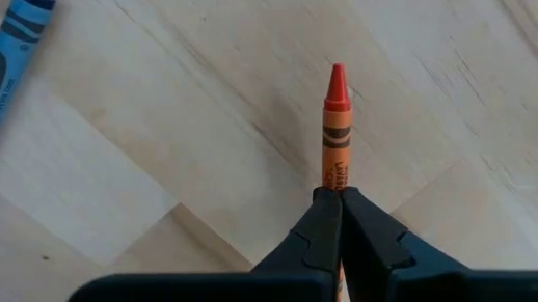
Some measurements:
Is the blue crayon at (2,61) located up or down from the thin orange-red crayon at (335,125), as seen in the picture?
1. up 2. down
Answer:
1
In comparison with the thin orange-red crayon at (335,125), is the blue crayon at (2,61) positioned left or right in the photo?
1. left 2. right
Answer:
1
